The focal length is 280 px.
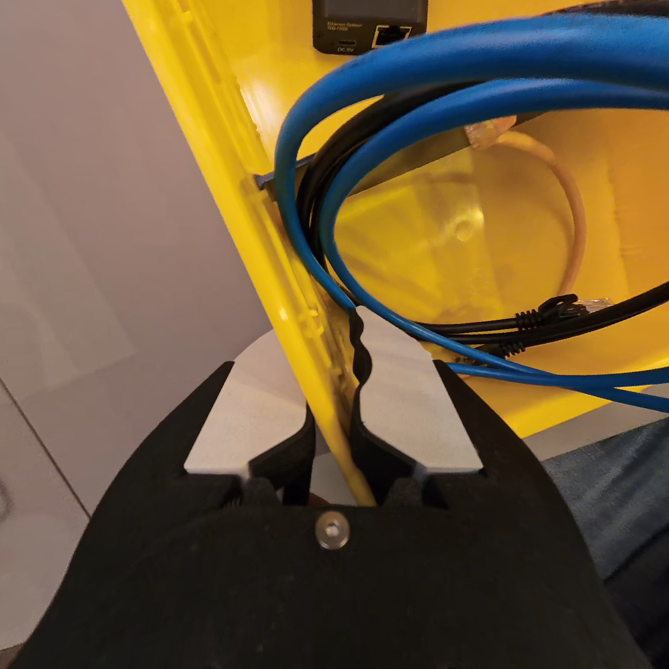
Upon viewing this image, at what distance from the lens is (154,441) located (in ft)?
0.224

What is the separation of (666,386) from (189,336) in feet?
1.093

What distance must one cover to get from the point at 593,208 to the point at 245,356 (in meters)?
0.215

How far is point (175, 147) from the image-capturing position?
14.8cm

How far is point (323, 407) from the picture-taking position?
7.7cm

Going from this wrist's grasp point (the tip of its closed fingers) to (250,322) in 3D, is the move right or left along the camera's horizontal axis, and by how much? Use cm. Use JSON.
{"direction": "left", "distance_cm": 5.1}

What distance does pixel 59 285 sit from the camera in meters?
0.157

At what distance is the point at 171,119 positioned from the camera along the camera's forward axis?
0.145 m

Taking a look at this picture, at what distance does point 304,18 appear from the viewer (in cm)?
13.7

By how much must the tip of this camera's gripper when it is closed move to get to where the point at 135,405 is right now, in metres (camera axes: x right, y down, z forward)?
(-0.124, 0.054, 0.032)

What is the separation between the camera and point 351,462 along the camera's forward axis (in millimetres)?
84

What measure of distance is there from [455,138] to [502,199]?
0.053m

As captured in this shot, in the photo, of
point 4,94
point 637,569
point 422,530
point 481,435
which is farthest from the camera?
point 637,569

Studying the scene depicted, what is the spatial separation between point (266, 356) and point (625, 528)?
0.311 metres

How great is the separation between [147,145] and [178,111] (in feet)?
0.389

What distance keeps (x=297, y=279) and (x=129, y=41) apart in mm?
155

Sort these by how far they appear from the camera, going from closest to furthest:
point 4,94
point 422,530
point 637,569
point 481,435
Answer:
point 422,530 < point 481,435 < point 4,94 < point 637,569

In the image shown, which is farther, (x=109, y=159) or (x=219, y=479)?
(x=109, y=159)

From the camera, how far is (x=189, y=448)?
0.066 meters

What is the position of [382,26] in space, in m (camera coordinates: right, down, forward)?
(0.021, -0.138, 0.125)

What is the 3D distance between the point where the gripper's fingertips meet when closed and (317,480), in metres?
0.126

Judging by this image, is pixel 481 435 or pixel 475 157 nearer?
pixel 481 435

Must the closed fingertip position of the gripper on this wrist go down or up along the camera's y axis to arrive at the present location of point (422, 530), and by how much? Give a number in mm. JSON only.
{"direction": "down", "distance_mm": 44}

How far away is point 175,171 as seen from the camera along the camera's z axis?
15.0 centimetres

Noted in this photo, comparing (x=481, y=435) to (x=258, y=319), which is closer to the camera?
(x=481, y=435)

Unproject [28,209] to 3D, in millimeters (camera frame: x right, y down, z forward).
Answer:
(-162, -66, 148)

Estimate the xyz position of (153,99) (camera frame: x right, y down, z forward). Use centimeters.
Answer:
(-9.2, -11.9, 14.3)
